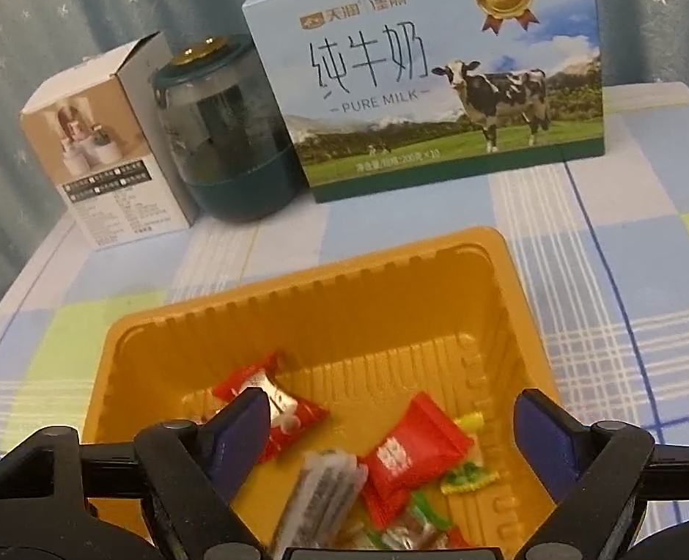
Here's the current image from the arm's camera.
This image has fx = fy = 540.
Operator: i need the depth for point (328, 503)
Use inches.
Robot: approx. 11 in
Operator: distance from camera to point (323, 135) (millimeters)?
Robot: approx. 463 mm
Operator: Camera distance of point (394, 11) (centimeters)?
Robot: approx. 38 cm
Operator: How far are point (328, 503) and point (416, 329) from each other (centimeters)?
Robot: approx. 13 cm
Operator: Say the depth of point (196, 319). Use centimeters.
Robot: approx. 35 cm
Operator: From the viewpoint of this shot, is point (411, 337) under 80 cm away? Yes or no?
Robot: yes
